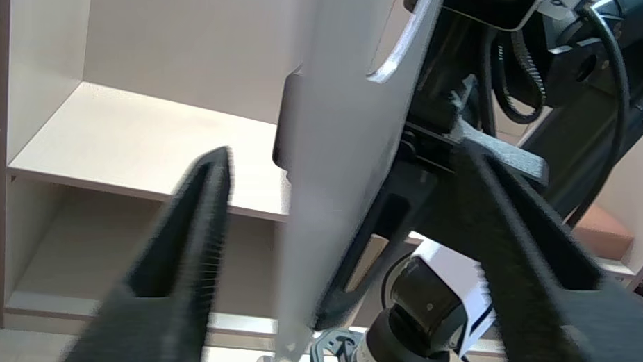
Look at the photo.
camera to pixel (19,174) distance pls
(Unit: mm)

771 millimetres

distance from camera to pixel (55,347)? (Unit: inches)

36.2 inches

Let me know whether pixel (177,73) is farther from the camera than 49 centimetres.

yes

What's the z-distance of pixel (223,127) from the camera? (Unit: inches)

46.3 inches

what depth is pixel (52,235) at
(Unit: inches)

42.6 inches

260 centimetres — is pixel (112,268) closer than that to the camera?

yes

